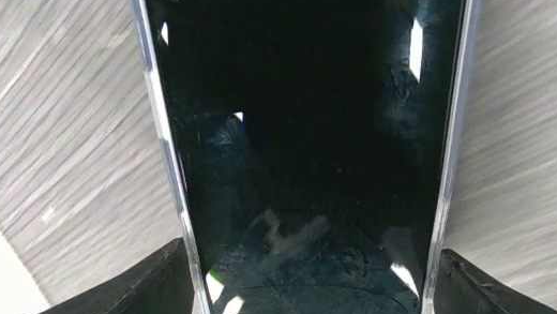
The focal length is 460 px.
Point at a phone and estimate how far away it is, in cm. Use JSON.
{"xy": [307, 36], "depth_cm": 10.4}
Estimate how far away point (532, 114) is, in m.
0.124
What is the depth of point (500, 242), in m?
0.152
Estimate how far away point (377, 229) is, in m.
0.130
